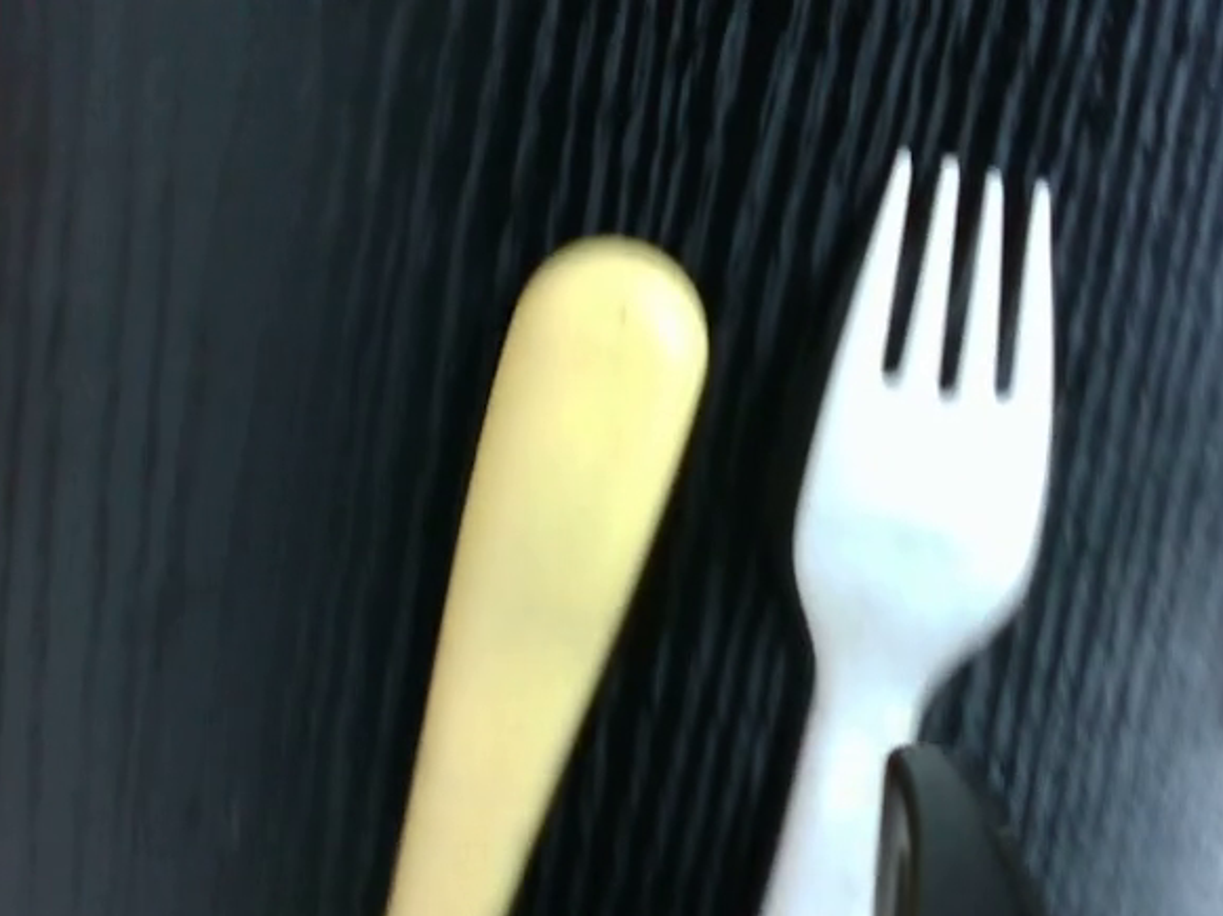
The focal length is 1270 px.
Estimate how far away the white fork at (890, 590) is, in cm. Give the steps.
Real size: about 2.6 cm
Edges: (795, 576), (1014, 610)
Apparent size = sqrt((1014 - 795)^2 + (610 - 576)^2) = 222 px
Depth = focal length * real size / apparent size = 1270 * 2.6 / 222 = 14.9 cm
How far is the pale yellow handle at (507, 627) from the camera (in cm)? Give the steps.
Real size: about 2.0 cm
Edges: (445, 610), (605, 654)
Apparent size = sqrt((605 - 445)^2 + (654 - 610)^2) = 166 px
Depth = focal length * real size / apparent size = 1270 * 2.0 / 166 = 15.3 cm
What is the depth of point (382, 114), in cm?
14.8
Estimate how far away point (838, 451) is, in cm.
15.0
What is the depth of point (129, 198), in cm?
15.1
